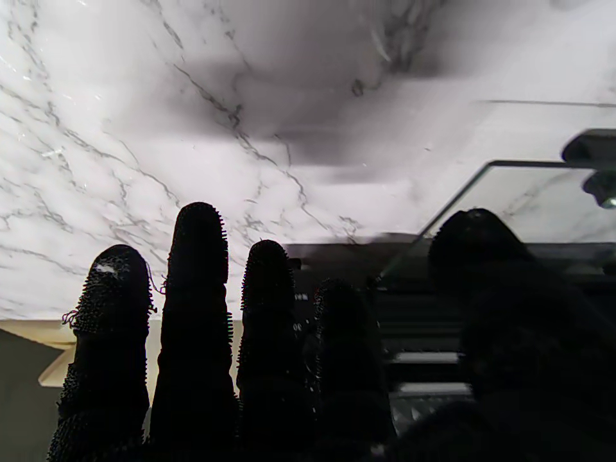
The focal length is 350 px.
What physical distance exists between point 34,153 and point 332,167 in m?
0.150

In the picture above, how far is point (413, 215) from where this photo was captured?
241 mm

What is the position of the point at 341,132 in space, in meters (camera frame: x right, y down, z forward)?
(0.015, -0.045, 0.165)

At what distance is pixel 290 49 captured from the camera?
0.125 meters

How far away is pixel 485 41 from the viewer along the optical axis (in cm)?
13.0

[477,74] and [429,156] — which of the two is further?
[429,156]

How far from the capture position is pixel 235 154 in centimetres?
17.3

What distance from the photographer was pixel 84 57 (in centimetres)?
11.7

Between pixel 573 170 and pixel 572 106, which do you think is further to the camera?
pixel 573 170

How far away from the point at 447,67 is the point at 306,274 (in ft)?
0.535

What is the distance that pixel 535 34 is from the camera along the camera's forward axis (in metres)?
0.130

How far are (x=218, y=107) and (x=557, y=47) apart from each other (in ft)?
0.416

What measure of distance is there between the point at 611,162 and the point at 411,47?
10.9 centimetres

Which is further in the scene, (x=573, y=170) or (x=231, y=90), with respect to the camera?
(x=573, y=170)

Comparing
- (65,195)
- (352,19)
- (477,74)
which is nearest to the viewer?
(352,19)

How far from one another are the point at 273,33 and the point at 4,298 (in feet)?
1.452

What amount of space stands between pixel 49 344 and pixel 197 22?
0.578 metres

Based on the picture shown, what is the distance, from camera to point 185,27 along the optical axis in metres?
0.113

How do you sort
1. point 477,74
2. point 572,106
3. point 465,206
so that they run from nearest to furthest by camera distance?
point 477,74 → point 572,106 → point 465,206

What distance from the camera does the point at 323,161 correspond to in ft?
0.601

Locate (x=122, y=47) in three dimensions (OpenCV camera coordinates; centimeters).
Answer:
(-6.5, -6.5, 11.6)

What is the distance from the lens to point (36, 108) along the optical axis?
13.4 centimetres

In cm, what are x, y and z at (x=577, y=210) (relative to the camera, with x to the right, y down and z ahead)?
(17.4, -1.3, 24.9)
